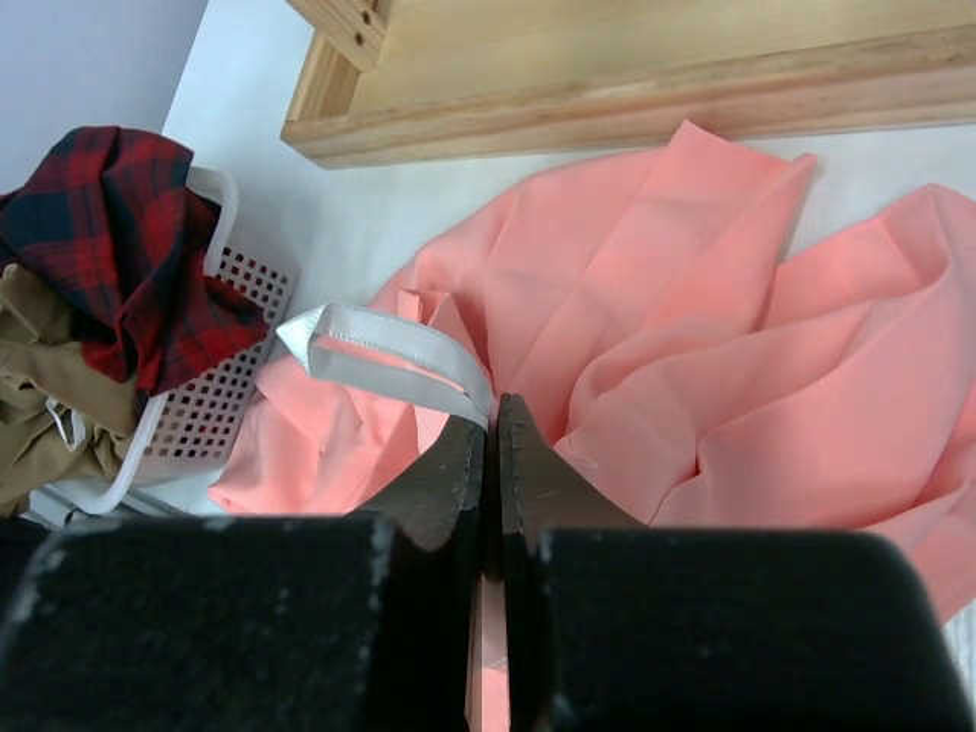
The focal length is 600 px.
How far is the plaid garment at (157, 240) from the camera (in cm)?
37.3
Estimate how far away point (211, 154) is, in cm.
66.9
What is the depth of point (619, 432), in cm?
29.8
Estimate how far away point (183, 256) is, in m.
0.372
